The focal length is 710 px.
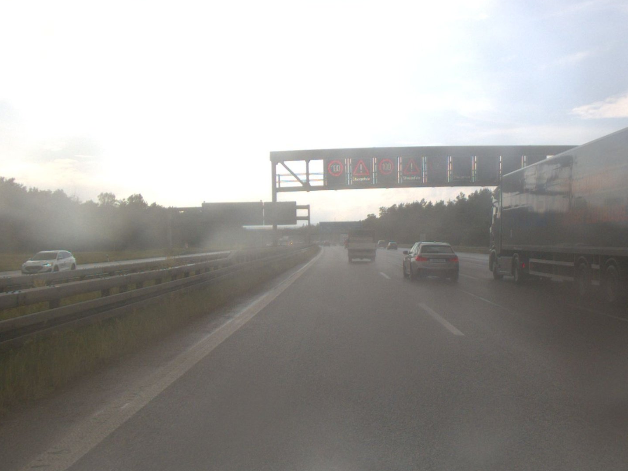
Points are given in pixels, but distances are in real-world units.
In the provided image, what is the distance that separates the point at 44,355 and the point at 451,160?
47.6 metres

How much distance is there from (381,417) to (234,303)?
11323mm

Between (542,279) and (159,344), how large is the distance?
55.1 ft

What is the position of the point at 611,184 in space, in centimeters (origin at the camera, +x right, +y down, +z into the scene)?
(713, -116, 1659)

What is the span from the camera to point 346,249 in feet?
163

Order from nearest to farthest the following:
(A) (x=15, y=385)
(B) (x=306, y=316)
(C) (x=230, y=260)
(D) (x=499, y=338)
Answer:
(A) (x=15, y=385)
(D) (x=499, y=338)
(B) (x=306, y=316)
(C) (x=230, y=260)

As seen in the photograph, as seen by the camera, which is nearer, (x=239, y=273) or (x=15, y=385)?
(x=15, y=385)

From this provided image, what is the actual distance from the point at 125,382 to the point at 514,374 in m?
4.27

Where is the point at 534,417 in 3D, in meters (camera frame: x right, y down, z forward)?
(1.93, 1.52, 6.09)

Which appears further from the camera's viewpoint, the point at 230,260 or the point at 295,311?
the point at 230,260

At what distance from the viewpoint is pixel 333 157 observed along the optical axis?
53127 mm

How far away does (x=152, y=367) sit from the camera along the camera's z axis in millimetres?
8469

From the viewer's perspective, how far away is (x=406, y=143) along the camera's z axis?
53.1 m

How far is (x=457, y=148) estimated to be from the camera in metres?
53.2

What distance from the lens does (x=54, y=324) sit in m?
8.37

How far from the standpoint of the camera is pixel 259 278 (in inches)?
992

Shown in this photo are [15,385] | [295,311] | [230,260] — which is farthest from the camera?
[230,260]

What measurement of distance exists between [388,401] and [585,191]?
1386cm

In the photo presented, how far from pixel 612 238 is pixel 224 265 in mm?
11478

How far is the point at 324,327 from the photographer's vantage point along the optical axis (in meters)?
12.5

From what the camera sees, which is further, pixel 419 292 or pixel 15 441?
pixel 419 292

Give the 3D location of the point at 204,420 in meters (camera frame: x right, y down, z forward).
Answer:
(-0.93, 1.49, 6.07)

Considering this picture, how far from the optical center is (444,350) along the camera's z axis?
385 inches
